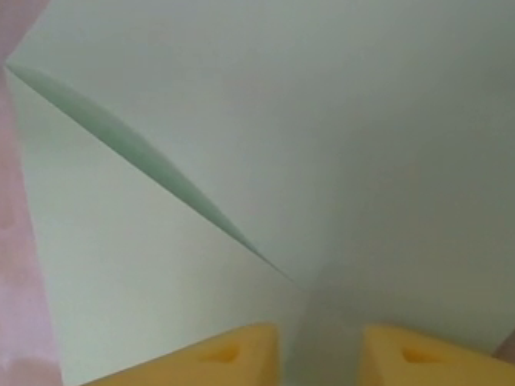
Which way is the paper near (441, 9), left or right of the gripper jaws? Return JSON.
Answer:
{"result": "right"}
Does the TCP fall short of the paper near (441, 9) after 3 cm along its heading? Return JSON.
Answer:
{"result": false}
